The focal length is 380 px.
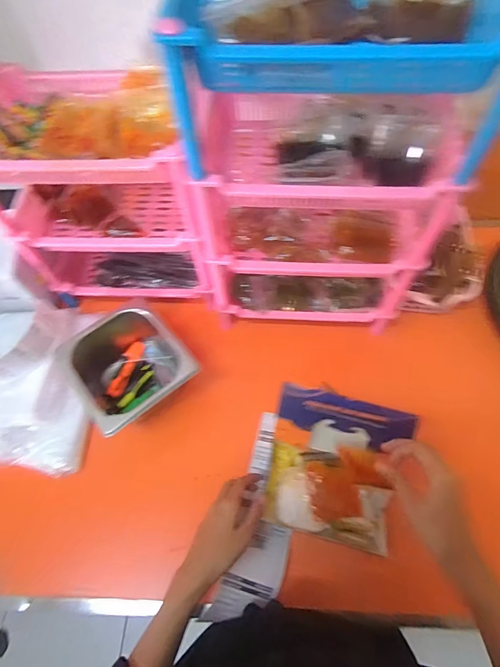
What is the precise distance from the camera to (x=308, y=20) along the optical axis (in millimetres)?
369

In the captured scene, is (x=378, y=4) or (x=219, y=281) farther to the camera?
(x=219, y=281)

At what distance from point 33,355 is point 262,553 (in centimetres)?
45.4

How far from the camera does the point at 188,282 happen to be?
2.354ft

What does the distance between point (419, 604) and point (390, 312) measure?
43.8 centimetres

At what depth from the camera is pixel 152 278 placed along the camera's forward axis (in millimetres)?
735

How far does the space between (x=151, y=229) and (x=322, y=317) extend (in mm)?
328

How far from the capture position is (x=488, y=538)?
639mm

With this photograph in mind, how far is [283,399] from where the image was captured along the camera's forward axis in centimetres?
50.6

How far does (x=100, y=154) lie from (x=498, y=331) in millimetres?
690

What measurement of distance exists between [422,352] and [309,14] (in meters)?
0.627

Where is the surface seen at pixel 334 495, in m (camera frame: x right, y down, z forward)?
(0.117, 0.225, 0.531)

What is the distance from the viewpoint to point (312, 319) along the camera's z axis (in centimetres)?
66.5

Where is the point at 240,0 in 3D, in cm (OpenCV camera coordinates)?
(-1.0, -32.9, 37.8)

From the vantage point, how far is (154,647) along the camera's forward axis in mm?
397

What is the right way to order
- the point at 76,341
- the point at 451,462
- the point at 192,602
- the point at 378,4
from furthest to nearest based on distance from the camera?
the point at 451,462 → the point at 76,341 → the point at 192,602 → the point at 378,4

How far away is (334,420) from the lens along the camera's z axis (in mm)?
498

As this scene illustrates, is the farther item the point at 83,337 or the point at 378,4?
the point at 83,337

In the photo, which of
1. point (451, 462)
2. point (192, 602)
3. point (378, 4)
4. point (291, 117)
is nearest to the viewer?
point (378, 4)

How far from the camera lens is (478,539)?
2.119 feet

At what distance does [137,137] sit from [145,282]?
0.938 ft

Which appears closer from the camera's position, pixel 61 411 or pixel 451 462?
pixel 61 411

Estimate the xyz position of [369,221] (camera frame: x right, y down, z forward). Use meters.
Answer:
(0.174, -0.163, 0.555)
